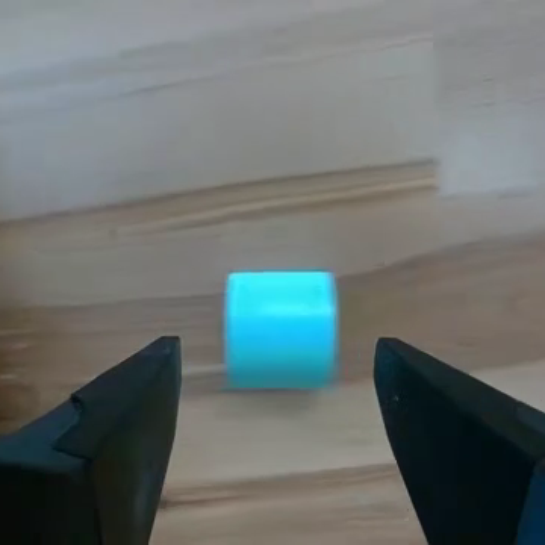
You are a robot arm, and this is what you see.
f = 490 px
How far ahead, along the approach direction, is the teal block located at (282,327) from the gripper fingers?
About 2.1cm.
